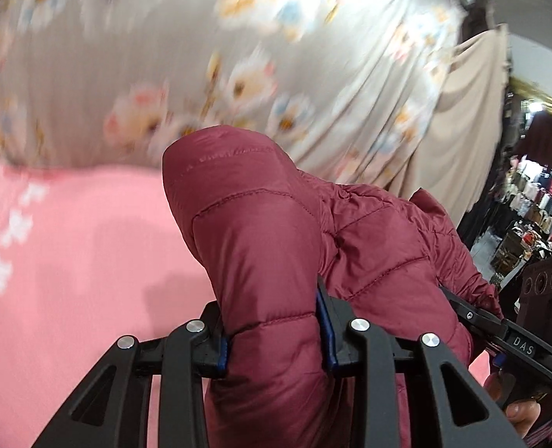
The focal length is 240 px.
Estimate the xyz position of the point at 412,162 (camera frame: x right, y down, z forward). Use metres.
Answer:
(0.555, -0.246, 0.836)

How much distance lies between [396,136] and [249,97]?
572 millimetres

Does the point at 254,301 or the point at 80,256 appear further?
the point at 80,256

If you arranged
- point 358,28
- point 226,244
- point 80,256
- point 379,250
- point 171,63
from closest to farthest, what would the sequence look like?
point 226,244 < point 379,250 < point 80,256 < point 171,63 < point 358,28

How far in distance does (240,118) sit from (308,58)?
28.4cm

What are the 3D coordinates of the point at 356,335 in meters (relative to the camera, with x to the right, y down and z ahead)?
(0.027, 0.038, 0.071)

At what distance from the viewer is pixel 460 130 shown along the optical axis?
774 mm

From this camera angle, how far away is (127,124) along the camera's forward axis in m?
0.508

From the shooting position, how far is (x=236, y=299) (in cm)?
8.0

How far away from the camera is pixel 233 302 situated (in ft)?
0.263

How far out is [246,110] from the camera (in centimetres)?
65.1

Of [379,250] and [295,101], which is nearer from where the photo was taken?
[379,250]

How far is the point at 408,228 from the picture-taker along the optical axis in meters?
0.159

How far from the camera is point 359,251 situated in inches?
5.47

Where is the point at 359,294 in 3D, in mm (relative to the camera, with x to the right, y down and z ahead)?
(46, 39, 123)

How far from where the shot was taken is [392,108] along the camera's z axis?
0.768 meters

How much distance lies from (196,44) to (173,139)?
0.934 ft

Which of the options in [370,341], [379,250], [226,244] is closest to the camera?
[370,341]

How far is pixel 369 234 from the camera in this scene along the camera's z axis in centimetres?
14.8

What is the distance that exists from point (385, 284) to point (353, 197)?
0.079m

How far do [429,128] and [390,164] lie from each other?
9.23 inches

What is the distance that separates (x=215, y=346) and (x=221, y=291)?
0.021 meters

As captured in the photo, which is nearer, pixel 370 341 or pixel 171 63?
pixel 370 341
